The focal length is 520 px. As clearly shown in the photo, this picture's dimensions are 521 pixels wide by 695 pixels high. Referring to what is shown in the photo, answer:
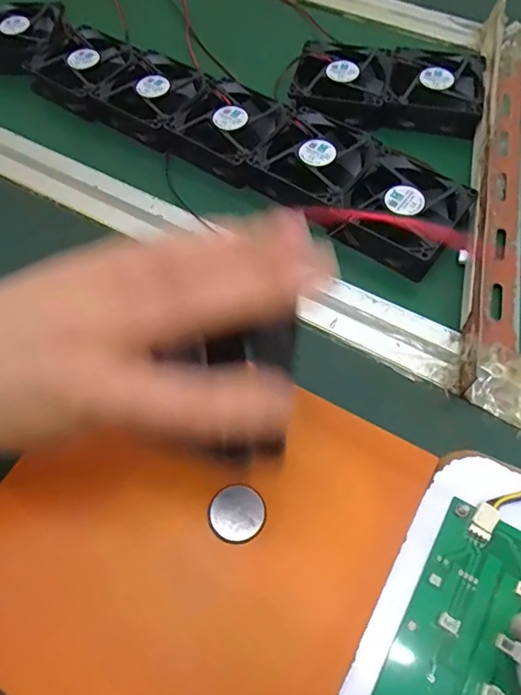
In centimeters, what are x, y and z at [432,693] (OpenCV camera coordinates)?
(7.8, 15.7, 23.6)

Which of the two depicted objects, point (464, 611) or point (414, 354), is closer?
point (464, 611)

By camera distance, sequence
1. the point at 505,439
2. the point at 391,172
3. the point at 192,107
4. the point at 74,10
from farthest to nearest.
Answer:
1. the point at 74,10
2. the point at 192,107
3. the point at 391,172
4. the point at 505,439

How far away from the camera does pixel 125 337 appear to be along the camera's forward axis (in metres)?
0.185

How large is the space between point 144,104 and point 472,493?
381 mm

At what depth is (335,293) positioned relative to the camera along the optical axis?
1.178 ft

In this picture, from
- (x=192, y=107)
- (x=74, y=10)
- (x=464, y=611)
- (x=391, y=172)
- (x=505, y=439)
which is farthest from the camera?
(x=74, y=10)

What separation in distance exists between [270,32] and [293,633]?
2.092 ft

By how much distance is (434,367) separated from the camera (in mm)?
331

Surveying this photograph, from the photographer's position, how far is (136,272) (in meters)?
0.185

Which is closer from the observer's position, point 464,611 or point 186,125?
point 464,611

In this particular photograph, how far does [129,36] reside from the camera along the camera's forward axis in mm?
522

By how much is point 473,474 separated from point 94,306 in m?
0.217

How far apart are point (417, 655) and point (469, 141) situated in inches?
15.19

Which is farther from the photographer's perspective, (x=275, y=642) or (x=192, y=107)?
(x=192, y=107)

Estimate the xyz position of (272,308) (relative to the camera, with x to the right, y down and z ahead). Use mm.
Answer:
(4, -14, 184)

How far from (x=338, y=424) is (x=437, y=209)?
204mm

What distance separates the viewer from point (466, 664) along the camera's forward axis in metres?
0.240

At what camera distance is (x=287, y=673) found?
0.245 metres

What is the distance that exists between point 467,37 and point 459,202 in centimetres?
23.5

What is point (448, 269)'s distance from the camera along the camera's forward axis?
375 millimetres

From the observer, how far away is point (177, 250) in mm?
181

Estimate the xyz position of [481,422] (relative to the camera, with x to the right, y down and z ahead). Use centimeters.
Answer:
(13.6, 4.6, 32.1)
